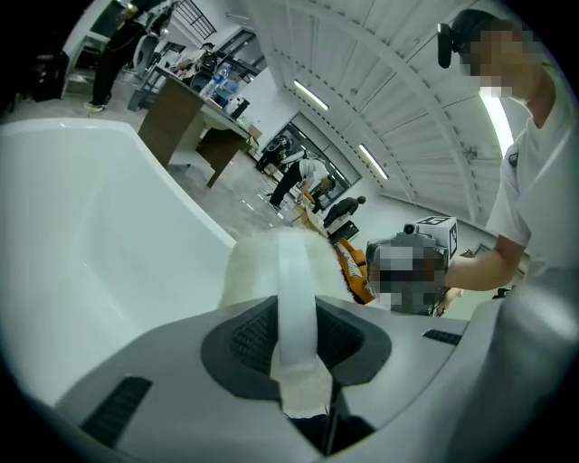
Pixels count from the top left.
* **camera depth of the spot at (174,172):** 105 cm
* **farther one between the spot at (294,165) and the spot at (390,254):** the spot at (294,165)
* **the spot at (355,271) depth estimate:** 243 cm
* **the spot at (193,154) depth from viewpoint:** 114 cm
* **the spot at (213,165) distance from viewpoint:** 127 cm
* **depth reading for the spot at (215,187):** 149 cm
